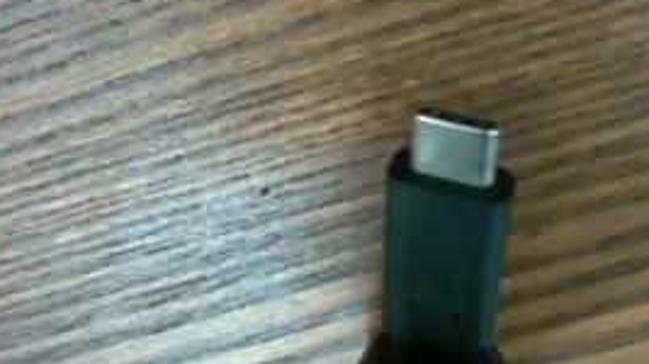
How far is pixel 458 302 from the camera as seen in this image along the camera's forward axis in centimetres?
8.4

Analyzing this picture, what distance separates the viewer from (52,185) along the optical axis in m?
0.086

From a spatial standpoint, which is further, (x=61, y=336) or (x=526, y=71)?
(x=61, y=336)

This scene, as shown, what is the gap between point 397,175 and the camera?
7.9 centimetres

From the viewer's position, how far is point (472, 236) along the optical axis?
79mm

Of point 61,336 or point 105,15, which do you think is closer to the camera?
point 105,15

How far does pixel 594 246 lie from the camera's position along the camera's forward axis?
0.278 feet

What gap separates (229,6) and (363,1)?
0.012 metres

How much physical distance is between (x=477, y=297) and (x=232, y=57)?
0.115ft

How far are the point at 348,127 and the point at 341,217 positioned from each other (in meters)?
0.011

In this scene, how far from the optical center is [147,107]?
80mm

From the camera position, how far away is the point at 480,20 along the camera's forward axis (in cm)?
7.0

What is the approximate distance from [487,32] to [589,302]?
3.7 cm

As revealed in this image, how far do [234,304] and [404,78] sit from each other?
0.036 metres

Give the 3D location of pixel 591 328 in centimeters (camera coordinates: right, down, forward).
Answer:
(3.2, 1.7, 9.2)

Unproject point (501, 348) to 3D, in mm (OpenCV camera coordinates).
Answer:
(22, 20, 95)

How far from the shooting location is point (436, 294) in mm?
84

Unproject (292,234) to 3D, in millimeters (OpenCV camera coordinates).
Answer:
(-3, 5, 88)

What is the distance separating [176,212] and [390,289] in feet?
0.079

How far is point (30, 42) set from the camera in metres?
0.076
